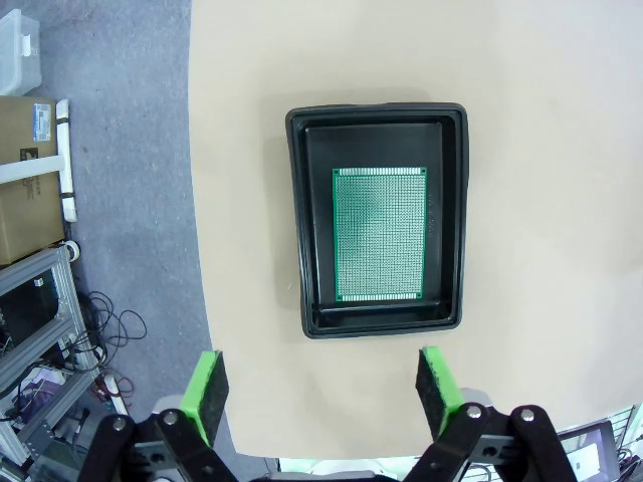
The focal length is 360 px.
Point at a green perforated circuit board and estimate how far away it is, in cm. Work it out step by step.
Location: (378, 201)
Edge pixels: (379, 168), (379, 299)
Span in pixels = 299 - 168 = 131 px
Real span ≈ 11.8 cm
Depth = focal length * real span / span in pixels = 360 * 11.8 / 131 = 32.4 cm
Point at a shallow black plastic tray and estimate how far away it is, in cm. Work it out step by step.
Location: (332, 138)
Edge pixels: (296, 223), (464, 214)
Span in pixels = sqrt((464 - 296)^2 + (223 - 214)^2) = 168 px
Real span ≈ 13.4 cm
Depth = focal length * real span / span in pixels = 360 * 13.4 / 168 = 28.7 cm
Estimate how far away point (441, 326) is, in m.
0.31
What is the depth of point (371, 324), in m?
0.31
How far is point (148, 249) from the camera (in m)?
1.25
